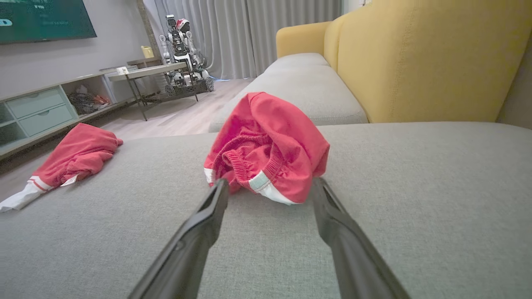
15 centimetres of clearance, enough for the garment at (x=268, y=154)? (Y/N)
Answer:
Y
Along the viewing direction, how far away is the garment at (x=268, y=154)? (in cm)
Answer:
Around 27.0 centimetres
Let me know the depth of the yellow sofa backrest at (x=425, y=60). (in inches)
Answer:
Around 19.3 inches
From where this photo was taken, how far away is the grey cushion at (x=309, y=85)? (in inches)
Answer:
Around 35.2 inches
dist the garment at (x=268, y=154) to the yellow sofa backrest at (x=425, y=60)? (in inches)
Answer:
Around 20.0 inches
